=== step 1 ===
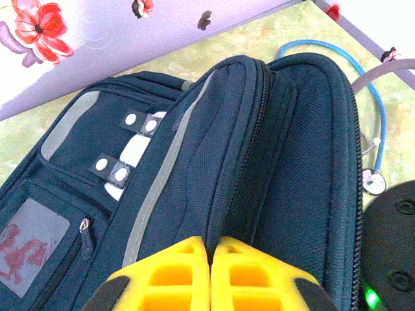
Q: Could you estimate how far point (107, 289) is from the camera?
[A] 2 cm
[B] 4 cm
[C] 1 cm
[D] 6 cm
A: [D]
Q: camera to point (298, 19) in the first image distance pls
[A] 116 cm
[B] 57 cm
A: [B]
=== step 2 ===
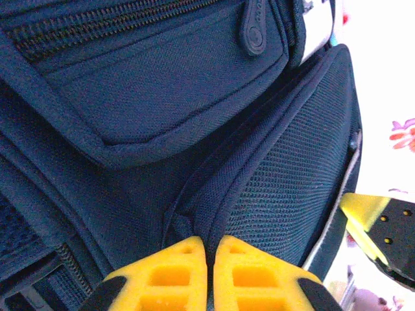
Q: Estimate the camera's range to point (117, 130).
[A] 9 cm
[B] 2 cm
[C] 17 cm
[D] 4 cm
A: [A]
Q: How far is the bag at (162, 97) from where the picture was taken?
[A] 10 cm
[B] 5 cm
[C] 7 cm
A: [A]
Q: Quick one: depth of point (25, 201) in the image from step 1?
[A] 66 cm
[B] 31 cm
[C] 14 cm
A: [B]
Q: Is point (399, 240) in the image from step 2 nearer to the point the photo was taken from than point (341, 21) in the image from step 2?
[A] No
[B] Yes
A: [B]
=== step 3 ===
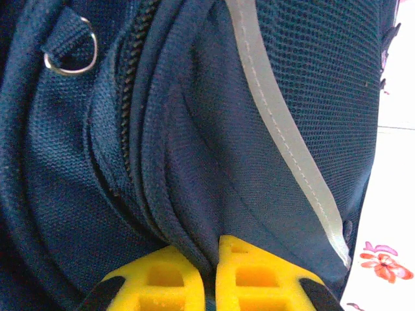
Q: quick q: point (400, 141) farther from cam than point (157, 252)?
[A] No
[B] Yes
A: [B]
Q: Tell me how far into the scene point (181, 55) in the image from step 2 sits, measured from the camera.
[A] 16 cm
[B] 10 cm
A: [B]
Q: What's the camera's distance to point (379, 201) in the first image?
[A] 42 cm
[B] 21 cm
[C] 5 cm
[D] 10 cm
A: [D]
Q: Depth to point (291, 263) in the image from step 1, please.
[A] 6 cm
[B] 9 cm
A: [B]
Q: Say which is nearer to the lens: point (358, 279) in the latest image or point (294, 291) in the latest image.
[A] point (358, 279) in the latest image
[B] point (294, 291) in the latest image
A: [B]
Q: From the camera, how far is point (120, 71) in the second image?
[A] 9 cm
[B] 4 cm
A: [A]
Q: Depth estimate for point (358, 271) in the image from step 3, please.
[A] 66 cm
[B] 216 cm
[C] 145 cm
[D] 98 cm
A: [A]
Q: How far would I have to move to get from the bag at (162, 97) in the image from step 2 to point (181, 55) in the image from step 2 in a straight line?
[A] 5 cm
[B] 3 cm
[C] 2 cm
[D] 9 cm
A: [C]
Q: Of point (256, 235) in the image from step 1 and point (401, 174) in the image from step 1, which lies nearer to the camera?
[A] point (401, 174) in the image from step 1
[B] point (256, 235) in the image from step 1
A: [B]
